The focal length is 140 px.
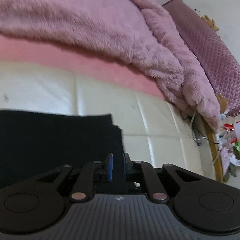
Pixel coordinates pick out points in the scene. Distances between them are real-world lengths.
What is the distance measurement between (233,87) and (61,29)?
4.670 feet

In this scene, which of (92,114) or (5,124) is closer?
(5,124)

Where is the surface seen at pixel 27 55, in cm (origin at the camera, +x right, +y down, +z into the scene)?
(-21.4, -15.2, 24.0)

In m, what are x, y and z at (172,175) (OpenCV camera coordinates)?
(0.033, 0.035, 0.077)

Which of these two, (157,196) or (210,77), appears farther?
(210,77)

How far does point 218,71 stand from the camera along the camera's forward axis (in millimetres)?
1079

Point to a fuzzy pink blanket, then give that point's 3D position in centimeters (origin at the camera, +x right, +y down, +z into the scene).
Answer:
[100,37], at (-5.2, -22.4, 32.1)

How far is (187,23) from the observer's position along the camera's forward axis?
133.1cm

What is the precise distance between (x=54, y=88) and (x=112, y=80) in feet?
0.595

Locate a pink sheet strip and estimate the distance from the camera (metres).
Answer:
(82,62), 0.334 metres

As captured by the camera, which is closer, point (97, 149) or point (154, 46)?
point (97, 149)

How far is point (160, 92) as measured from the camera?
543 millimetres

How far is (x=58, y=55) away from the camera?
28.9 cm

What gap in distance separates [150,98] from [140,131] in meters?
0.154

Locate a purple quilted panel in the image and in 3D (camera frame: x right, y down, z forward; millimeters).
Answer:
(220, 59), at (1066, -649, 1061)

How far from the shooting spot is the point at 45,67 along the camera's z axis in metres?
0.265

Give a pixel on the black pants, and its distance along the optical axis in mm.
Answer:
(54, 144), 202 mm

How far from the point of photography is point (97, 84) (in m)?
0.342

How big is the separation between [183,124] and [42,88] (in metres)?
0.553

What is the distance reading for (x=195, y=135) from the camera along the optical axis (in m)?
0.622

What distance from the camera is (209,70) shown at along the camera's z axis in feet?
3.768
